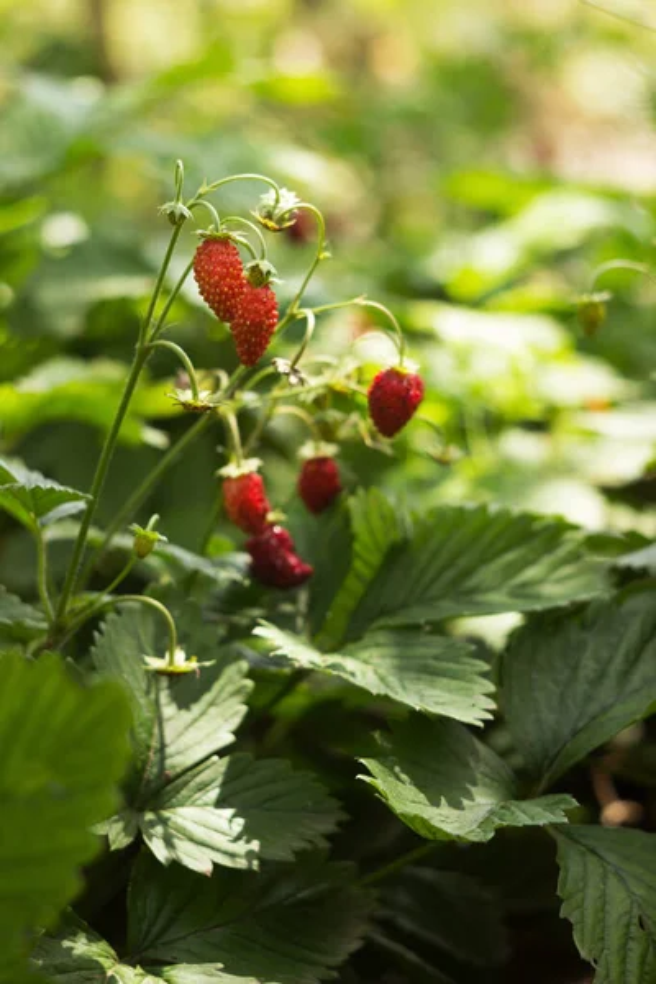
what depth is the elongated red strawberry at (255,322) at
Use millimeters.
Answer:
281
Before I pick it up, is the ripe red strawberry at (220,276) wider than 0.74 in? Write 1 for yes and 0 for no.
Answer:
0
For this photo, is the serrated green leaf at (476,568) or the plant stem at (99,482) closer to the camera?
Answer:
plant stem
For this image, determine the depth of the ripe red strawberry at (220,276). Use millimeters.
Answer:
277
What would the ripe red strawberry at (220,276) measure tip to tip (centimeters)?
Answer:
1.5
